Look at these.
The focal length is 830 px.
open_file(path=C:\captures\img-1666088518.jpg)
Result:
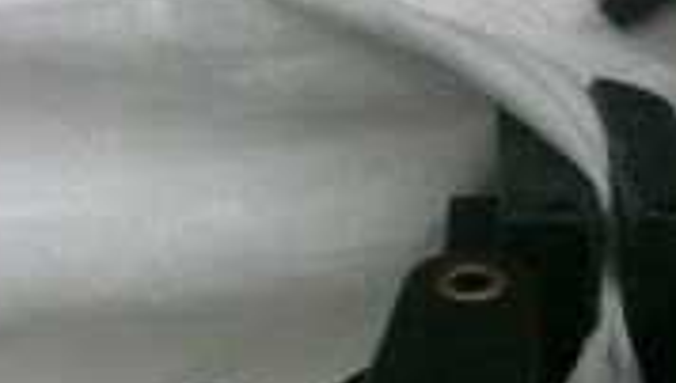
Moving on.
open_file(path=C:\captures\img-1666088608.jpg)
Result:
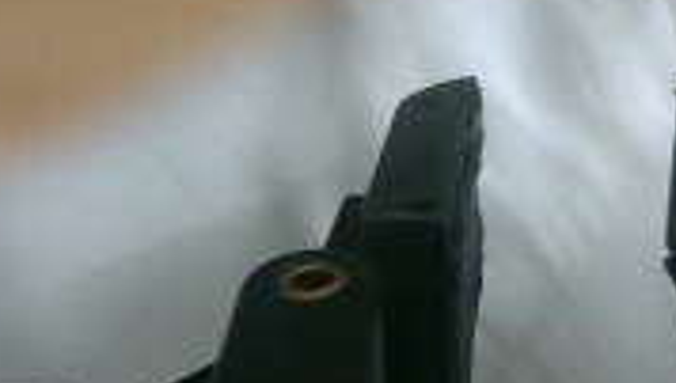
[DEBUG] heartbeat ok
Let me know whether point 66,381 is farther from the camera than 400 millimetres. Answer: no
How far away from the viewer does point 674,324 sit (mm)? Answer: Approximately 205 millimetres.
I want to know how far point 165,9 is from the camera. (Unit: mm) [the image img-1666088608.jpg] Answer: About 237 millimetres.
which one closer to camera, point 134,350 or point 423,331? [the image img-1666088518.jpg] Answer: Point 423,331 is in front.
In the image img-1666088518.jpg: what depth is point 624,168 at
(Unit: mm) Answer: Estimated at 89 millimetres.
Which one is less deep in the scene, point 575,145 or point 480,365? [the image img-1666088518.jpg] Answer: Point 480,365, it seems.
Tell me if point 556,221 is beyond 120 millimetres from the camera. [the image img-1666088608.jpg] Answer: yes
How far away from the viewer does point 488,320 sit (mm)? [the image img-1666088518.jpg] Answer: Roughly 70 millimetres.
